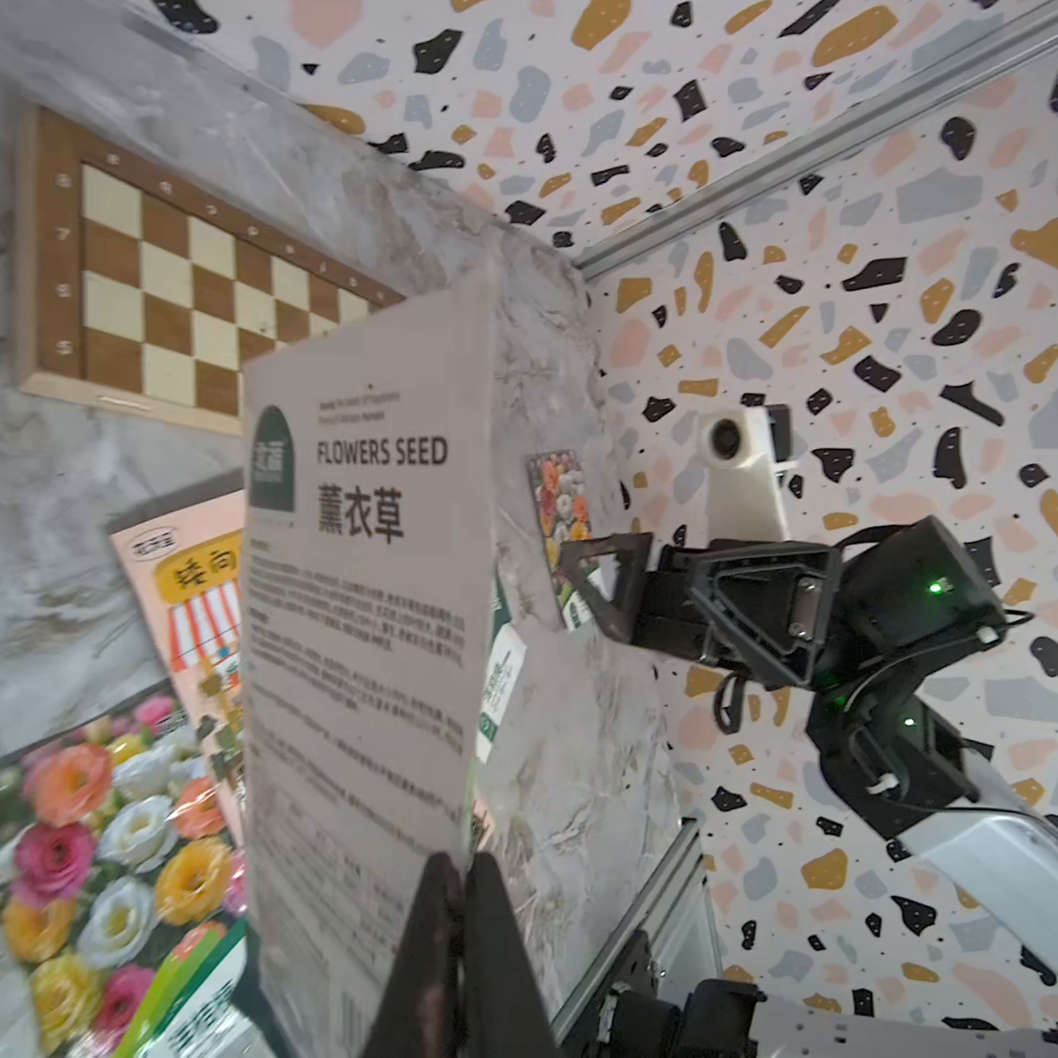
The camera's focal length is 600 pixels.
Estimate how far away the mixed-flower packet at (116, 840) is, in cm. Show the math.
Real span ~ 13.1 cm
Edge pixels: (71, 731), (178, 991)
Apparent span = sqrt((178 - 71)**2 + (991 - 731)**2) = 281 px
Depth = focal length * real span / apparent span = 600 * 13.1 / 281 = 28.0 cm
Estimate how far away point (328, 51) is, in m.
0.44
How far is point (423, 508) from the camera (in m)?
0.09
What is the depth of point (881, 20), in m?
0.53
